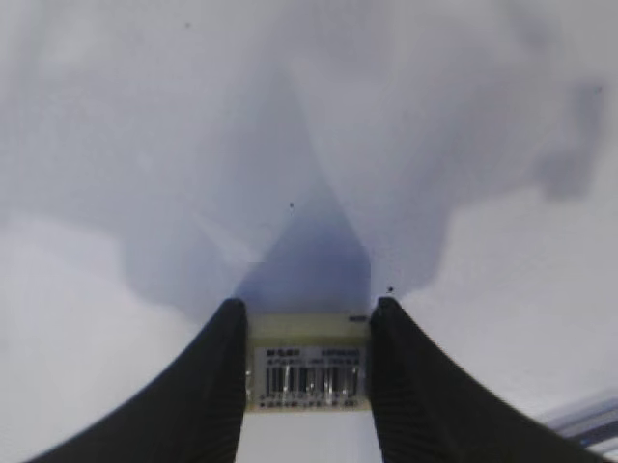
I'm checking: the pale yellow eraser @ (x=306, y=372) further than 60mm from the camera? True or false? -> true
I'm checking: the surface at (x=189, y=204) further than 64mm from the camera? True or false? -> true
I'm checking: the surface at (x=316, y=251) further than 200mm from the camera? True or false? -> false
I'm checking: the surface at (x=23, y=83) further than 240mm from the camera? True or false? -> false
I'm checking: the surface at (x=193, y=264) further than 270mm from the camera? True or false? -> false
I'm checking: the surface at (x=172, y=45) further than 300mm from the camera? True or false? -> false
